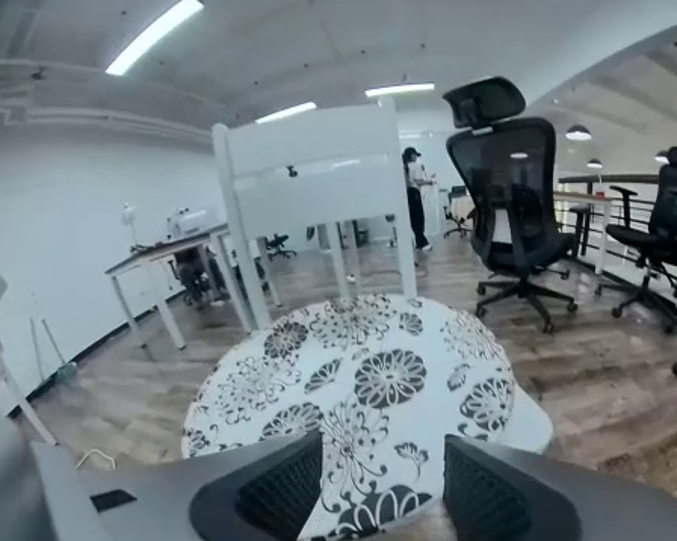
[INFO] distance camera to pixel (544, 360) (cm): 64
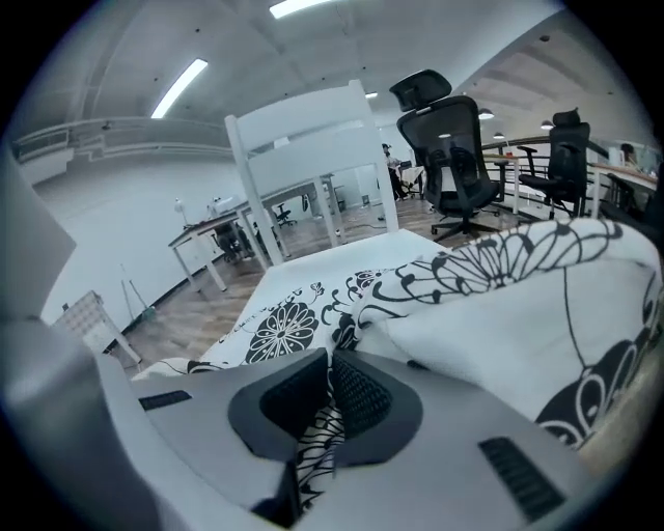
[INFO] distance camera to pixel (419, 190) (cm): 337
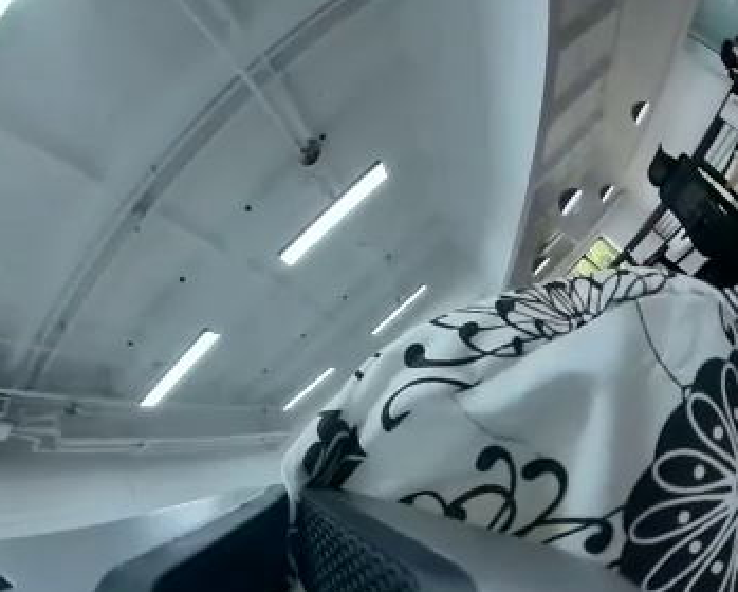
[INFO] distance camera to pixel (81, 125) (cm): 138
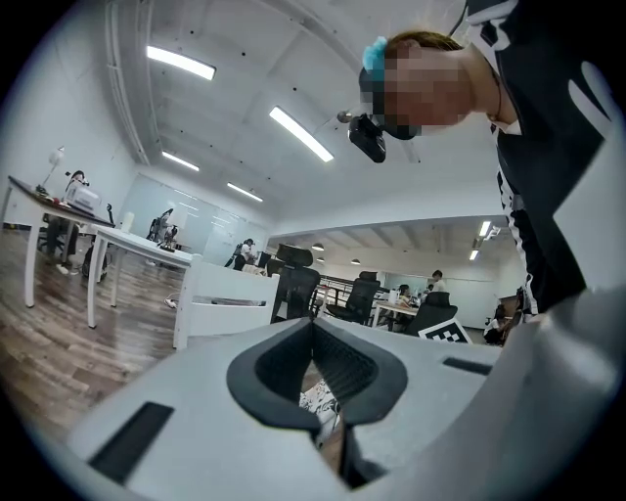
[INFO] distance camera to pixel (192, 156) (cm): 341
